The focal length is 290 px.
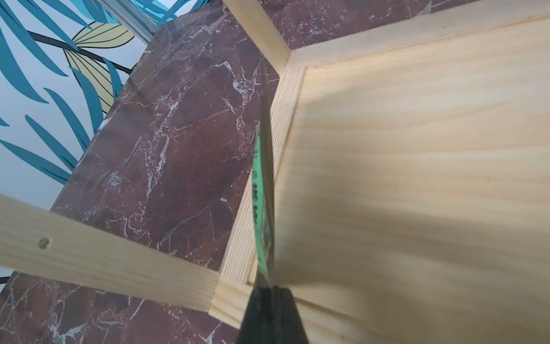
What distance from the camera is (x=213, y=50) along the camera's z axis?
1.185 feet

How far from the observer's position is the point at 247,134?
10.02 inches

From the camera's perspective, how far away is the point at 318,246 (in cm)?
15.3

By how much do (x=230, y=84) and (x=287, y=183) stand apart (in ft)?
0.541

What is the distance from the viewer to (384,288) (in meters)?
0.131

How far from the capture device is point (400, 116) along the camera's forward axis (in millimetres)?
158

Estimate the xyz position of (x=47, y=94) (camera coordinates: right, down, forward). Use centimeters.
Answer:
(-37.5, -12.0, 46.0)

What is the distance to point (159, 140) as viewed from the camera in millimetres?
335

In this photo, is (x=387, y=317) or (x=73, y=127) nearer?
(x=387, y=317)

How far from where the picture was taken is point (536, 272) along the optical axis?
0.108 meters

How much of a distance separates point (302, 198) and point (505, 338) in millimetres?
97

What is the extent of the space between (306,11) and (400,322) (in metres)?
0.265

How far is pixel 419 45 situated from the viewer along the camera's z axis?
0.170 meters

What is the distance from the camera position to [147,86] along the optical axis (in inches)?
16.83

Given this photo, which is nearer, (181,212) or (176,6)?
(181,212)

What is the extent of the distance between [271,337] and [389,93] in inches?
5.46

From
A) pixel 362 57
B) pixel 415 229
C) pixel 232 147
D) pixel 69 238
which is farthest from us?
pixel 232 147

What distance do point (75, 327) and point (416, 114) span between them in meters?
0.319

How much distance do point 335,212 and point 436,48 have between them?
0.105 metres

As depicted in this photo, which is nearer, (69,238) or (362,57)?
(69,238)

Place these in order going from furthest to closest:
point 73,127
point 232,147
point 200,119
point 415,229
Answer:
point 73,127 → point 200,119 → point 232,147 → point 415,229

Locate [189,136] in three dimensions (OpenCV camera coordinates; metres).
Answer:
(-0.090, -0.036, 0.304)

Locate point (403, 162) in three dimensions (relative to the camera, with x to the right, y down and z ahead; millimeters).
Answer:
(64, -5, 148)
